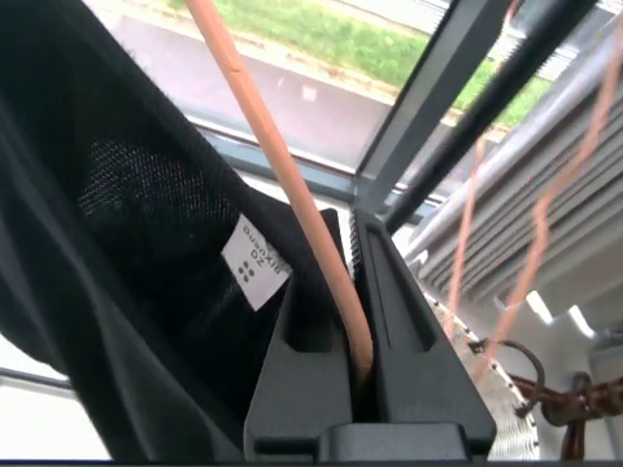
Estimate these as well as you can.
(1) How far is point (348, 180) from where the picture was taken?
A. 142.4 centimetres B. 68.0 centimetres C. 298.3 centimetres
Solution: A. 142.4 centimetres
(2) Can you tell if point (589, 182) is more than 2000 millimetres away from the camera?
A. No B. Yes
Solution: A. No
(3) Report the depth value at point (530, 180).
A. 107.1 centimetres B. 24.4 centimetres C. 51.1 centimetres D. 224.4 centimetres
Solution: A. 107.1 centimetres
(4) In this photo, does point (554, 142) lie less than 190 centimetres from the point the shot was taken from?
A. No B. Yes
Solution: B. Yes
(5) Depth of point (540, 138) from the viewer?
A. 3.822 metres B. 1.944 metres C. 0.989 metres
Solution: C. 0.989 metres
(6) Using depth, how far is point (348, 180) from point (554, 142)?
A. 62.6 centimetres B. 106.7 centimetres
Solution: A. 62.6 centimetres
